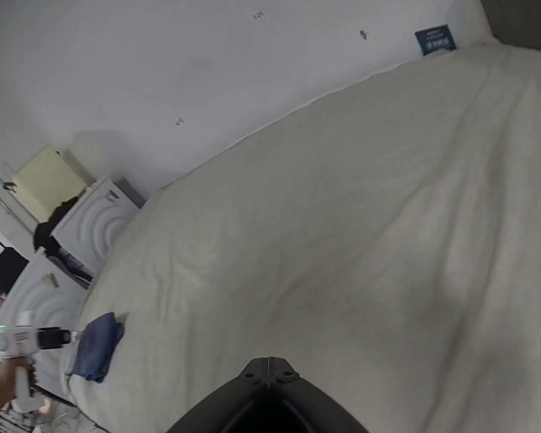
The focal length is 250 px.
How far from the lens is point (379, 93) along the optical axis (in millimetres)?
656

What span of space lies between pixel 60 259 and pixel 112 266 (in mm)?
436

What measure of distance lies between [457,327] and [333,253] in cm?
17.8

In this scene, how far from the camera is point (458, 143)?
31.5 cm

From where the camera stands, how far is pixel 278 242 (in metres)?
0.39

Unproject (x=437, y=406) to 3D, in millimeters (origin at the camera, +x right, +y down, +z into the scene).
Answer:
(137, 144, 124)

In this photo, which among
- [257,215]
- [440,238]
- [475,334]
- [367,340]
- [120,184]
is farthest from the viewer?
[120,184]

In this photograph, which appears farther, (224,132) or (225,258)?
(224,132)

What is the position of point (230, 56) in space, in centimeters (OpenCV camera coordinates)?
(-18.0, -74.9, 99.2)

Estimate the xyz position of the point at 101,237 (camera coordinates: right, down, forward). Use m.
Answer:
(-0.970, 0.083, 1.193)

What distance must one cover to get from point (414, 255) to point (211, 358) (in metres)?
0.29

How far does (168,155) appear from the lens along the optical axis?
138.4 cm

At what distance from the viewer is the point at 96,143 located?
136.6cm

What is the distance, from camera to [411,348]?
0.17 meters

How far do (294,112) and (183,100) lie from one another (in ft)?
1.91

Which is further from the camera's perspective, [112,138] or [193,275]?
[112,138]

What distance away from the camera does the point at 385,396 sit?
0.506ft

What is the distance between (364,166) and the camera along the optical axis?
40.8 centimetres

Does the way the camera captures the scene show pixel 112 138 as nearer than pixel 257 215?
No

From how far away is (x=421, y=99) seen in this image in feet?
1.60

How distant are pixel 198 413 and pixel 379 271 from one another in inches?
9.52

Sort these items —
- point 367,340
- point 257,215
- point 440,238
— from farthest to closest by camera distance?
point 257,215, point 440,238, point 367,340

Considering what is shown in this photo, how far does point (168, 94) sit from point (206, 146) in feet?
1.18
